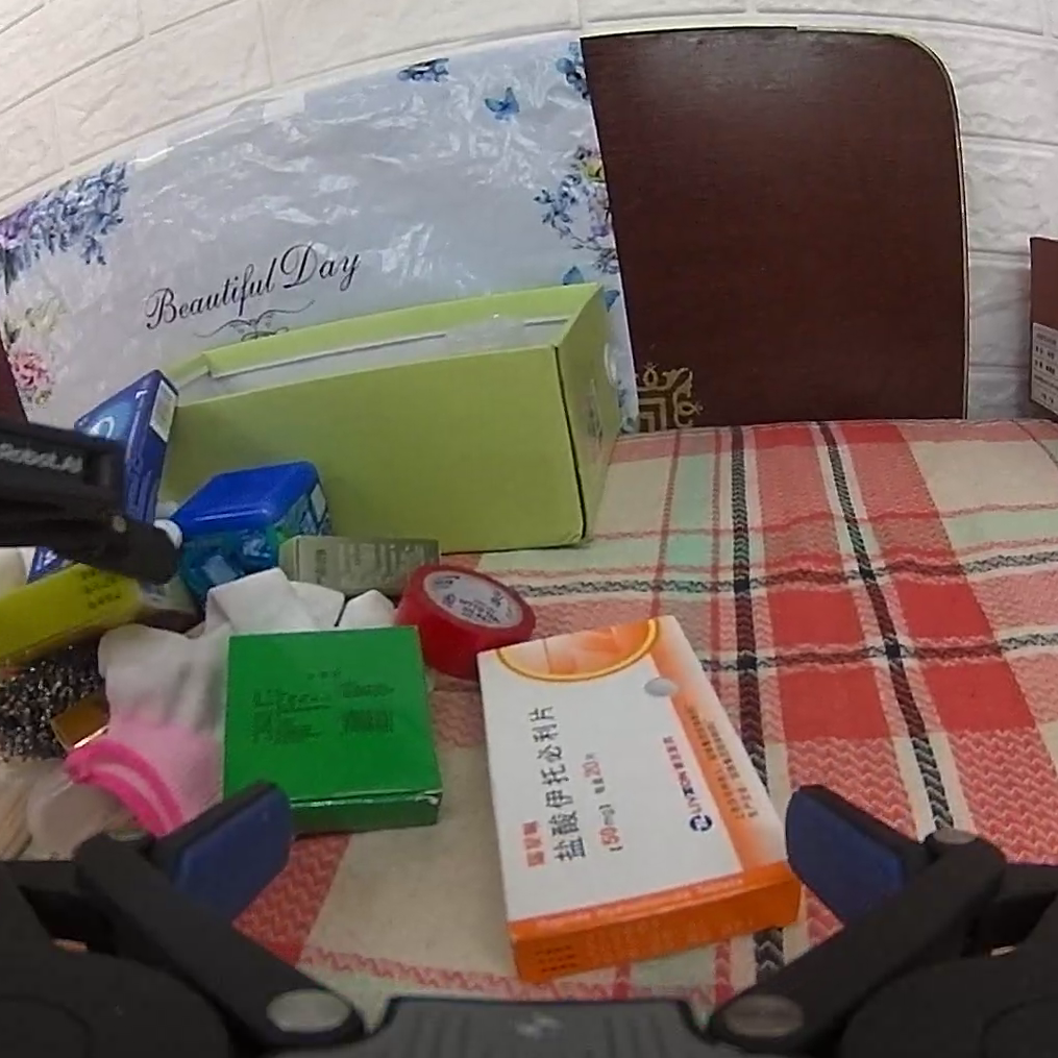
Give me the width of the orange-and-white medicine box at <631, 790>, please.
Something like 6.5 cm.
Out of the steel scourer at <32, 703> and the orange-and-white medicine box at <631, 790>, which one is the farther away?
Probably the steel scourer.
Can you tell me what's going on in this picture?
A gripper is poised over a plaid cloth scattered with boxes and small household items, with a floral sheet and a dark brown panel against a white brick-patterned wall.
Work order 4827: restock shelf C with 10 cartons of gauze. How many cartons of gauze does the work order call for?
It calls for 10 cartons of gauze.
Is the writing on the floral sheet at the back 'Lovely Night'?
No, it says 'Beautiful Day'.
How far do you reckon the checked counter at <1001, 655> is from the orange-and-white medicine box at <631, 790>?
Roughly 14.3 cm in a straight line.
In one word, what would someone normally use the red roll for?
Sticking
